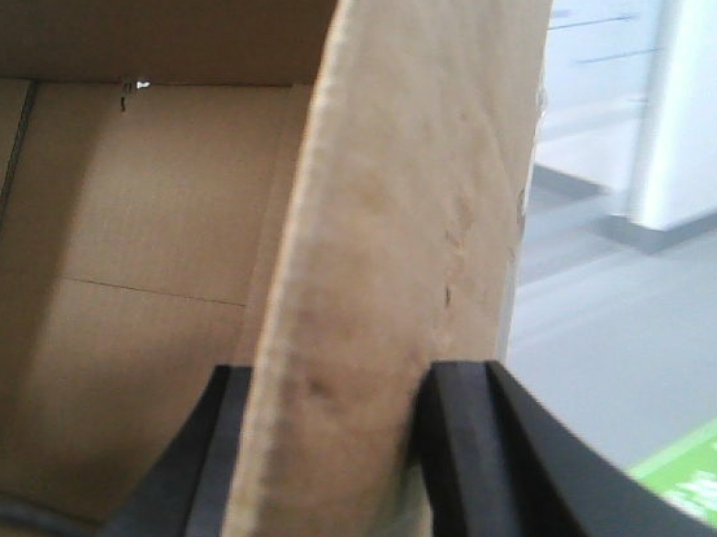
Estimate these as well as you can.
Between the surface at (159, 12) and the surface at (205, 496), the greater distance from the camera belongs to the surface at (159, 12).
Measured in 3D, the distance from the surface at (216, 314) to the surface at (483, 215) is 229 mm.
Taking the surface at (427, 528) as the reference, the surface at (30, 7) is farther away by 178 mm.
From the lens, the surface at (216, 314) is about 355 mm away.
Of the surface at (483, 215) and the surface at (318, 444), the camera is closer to the surface at (318, 444).
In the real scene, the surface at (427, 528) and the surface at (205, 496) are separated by 69 mm, point to point.
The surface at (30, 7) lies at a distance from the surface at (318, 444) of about 322 mm.
